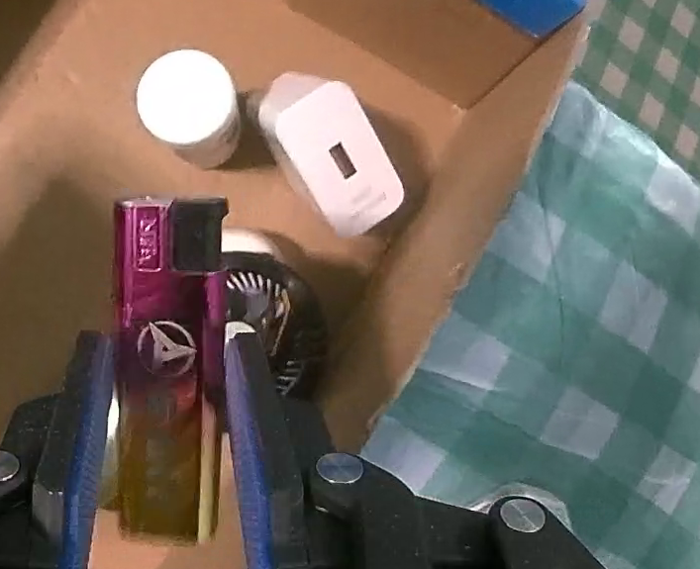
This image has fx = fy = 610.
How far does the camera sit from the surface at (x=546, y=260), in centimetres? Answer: 26cm
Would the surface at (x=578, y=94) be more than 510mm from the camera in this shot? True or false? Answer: false
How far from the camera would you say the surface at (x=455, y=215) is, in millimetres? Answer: 174mm
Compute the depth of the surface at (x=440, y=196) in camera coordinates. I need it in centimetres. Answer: 21cm
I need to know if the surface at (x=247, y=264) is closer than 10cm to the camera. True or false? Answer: false
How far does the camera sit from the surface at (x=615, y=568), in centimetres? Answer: 27cm
